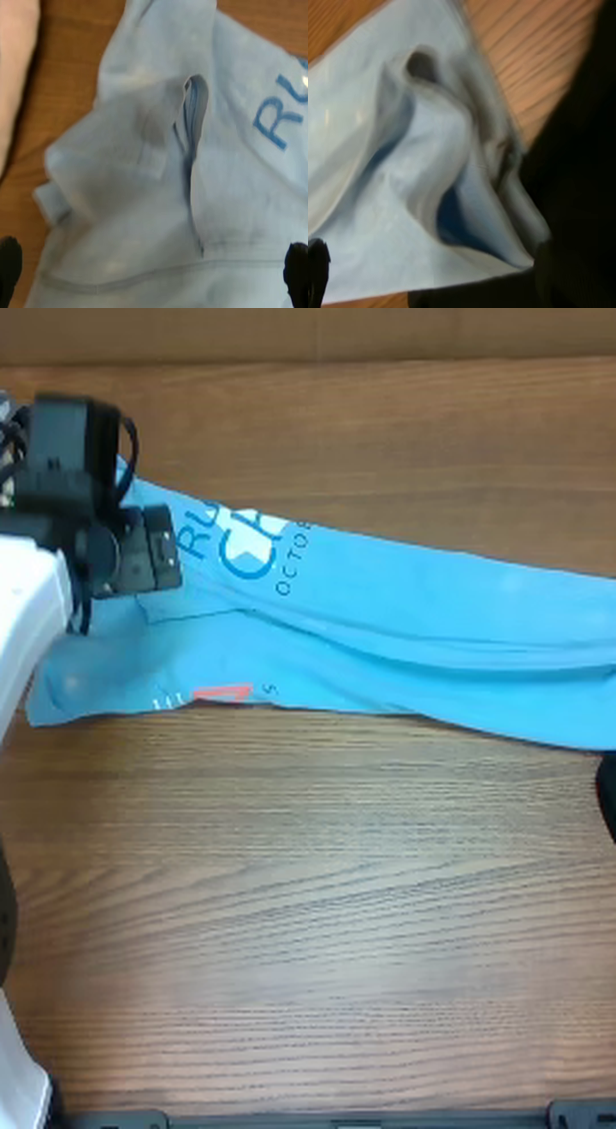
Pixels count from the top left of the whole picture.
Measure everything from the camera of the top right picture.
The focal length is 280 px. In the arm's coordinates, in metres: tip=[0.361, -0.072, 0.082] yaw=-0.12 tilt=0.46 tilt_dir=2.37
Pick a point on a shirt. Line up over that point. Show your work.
Shirt: at (374, 171)
Going straight down, the gripper lands at: (482, 189)
Offset right in the image ≈ -0.083 m
Offset up in the image ≈ 0.002 m
Image right, in the arm's axes = (cos(yaw), sin(yaw)) = (cos(-0.12), sin(-0.12)) = (0.993, -0.120)
Image up, in the arm's axes = (-sin(yaw), cos(yaw)) = (0.120, 0.993)
Move = offset right × image right + offset up × image up = -0.083 × (0.993, -0.120) + 0.002 × (0.120, 0.993) = (-0.082, 0.012) m
Goal = tip + move = (0.361, -0.072) + (-0.082, 0.012) = (0.279, -0.060) m
Length of the move = √((-0.082)² + 0.012²) = 0.083 m
Already lined up (within 0.02 m)? 0.083 ≥ 0.02, so no
